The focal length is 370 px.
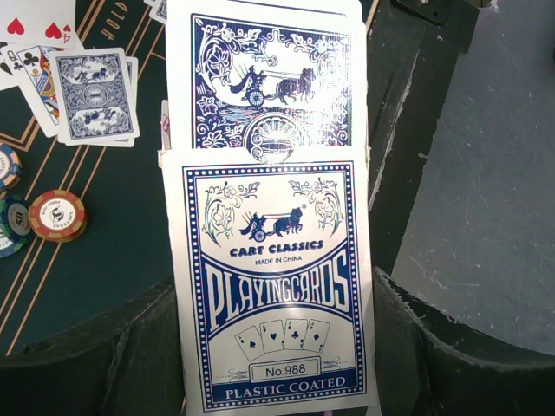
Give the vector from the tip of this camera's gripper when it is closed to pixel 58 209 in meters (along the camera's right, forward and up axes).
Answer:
(-0.182, 0.170, 0.024)

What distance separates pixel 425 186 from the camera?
0.408m

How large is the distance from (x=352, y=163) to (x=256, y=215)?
0.118ft

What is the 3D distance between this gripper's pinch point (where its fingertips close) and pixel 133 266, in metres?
0.240

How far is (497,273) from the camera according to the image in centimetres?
41.5

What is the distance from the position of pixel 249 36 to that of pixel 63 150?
293 mm

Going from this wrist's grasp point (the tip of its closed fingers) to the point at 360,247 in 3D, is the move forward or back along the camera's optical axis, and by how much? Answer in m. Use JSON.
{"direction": "back", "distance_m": 0.027}

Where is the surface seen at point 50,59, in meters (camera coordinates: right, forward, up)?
(-0.204, 0.350, 0.134)

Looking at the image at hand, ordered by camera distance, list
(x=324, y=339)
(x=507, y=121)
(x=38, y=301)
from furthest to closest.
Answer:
1. (x=507, y=121)
2. (x=38, y=301)
3. (x=324, y=339)

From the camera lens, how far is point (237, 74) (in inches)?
4.50

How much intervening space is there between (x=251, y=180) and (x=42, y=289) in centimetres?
30.0

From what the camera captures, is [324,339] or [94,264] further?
[94,264]

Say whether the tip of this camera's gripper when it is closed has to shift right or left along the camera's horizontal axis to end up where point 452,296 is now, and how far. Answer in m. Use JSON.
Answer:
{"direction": "right", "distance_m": 0.193}

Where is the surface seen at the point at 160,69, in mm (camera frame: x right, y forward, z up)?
(-112, 368, 134)

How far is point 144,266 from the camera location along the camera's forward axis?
34.8cm

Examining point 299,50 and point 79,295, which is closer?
point 299,50

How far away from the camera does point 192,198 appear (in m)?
0.111

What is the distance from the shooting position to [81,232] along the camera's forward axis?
0.336m

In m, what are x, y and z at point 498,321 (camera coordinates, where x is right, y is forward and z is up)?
(0.254, 0.408, -0.131)

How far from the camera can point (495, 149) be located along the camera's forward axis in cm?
43.2

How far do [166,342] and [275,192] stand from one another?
52 mm

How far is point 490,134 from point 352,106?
39.2 centimetres

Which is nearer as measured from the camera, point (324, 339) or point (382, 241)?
point (324, 339)

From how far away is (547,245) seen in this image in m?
0.433

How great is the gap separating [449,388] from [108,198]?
0.360 metres

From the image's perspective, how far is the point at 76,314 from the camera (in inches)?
13.11

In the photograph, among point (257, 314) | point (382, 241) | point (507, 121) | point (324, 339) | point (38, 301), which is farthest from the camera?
point (507, 121)
